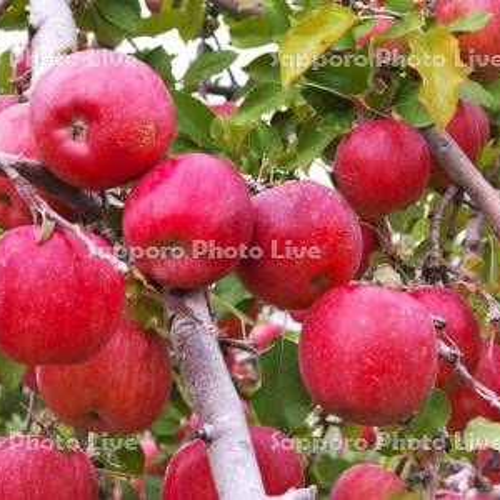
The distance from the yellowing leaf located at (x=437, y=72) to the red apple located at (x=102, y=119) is 26.5 centimeters.
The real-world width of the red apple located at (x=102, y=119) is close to 8.4 centimeters.
